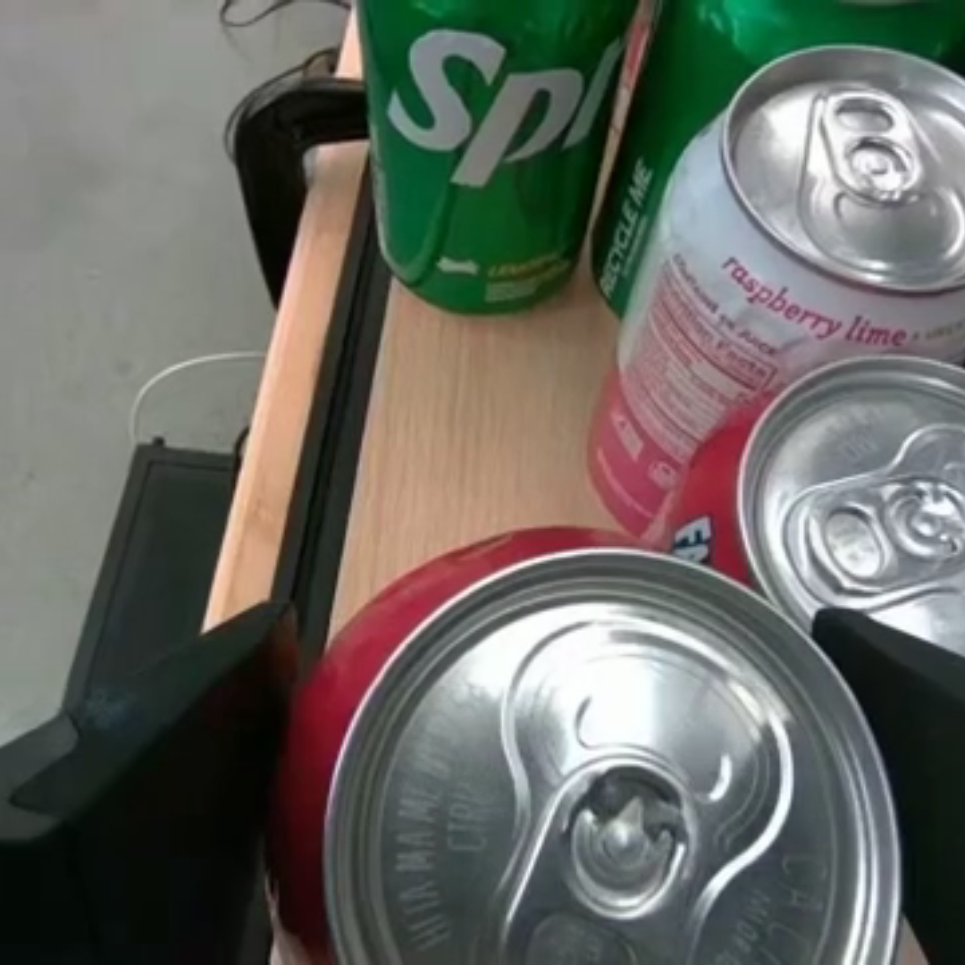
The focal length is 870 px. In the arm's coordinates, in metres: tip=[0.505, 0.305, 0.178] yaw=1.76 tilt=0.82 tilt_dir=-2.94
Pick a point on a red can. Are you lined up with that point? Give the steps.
Red can: pixel (566, 765)
Where the gripper would land if it went straight down: (556, 641)
Offset right in the image ≈ -0.002 m
Offset up in the image ≈ -0.019 m
Image right, in the arm's axes = (cos(yaw), sin(yaw)) = (cos(1.76), sin(1.76)) = (-0.188, 0.982)
Image up, in the arm's axes = (-sin(yaw), cos(yaw)) = (-0.982, -0.188)
Move = offset right × image right + offset up × image up = -0.002 × (-0.188, 0.982) + (-0.019) × (-0.982, -0.188) = (0.019, 0.002) m
Target = tip + move = (0.505, 0.305) + (0.019, 0.002) = (0.524, 0.307) m
Length of the move = √(0.019² + 0.002²) = 0.019 m
Lined up (within 0.02 m)? 0.019 < 0.02, so yes
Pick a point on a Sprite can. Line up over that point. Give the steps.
Sprite can: pixel (483, 135)
Where the gripper would land if it went straight down: (556, 641)
Offset right in the image ≈ -0.009 m
Offset up in the image ≈ 0.130 m
Image right, in the arm's axes = (cos(yaw), sin(yaw)) = (cos(1.76), sin(1.76)) = (-0.188, 0.982)
Image up, in the arm's axes = (-sin(yaw), cos(yaw)) = (-0.982, -0.188)
Move = offset right × image right + offset up × image up = -0.009 × (-0.188, 0.982) + 0.130 × (-0.982, -0.188) = (-0.126, -0.033) m
Target = tip + move = (0.505, 0.305) + (-0.126, -0.033) = (0.379, 0.272) m
Length of the move = √((-0.126)² + (-0.033)²) = 0.130 m
Lined up to begin with (within 0.02 m)? 0.130 ≥ 0.02, so no
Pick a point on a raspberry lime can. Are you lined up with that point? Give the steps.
Raspberry lime can: pixel (821, 255)
Where the gripper would land if it went straight down: (556, 641)
Offset right in the image ≈ 0.045 m
Offset up in the image ≈ 0.064 m
Image right, in the arm's axes = (cos(yaw), sin(yaw)) = (cos(1.76), sin(1.76)) = (-0.188, 0.982)
Image up, in the arm's axes = (-sin(yaw), cos(yaw)) = (-0.982, -0.188)
Move = offset right × image right + offset up × image up = 0.045 × (-0.188, 0.982) + 0.064 × (-0.982, -0.188) = (-0.071, 0.032) m
Target = tip + move = (0.505, 0.305) + (-0.071, 0.032) = (0.434, 0.337) m
Length of the move = √((-0.071)² + 0.032²) = 0.078 m
Lined up (within 0.02 m)? 0.078 ≥ 0.02, so no
